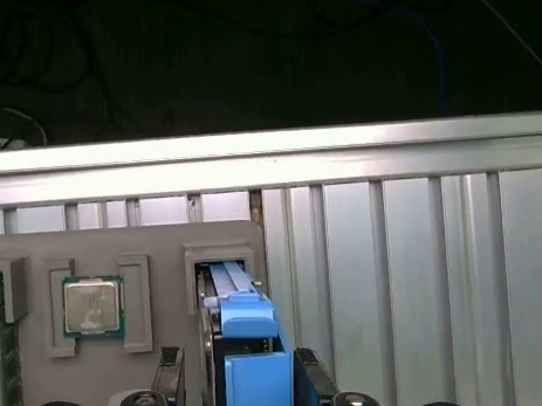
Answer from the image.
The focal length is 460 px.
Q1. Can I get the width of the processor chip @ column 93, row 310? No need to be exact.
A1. 3 cm

